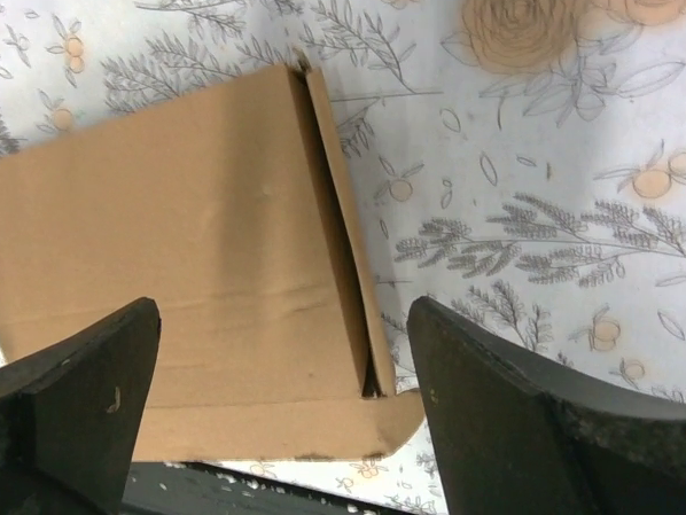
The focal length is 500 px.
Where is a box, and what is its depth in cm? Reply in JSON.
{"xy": [181, 205], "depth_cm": 20.4}
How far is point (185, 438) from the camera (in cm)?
23.4
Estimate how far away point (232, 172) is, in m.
0.19
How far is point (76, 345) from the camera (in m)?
0.10
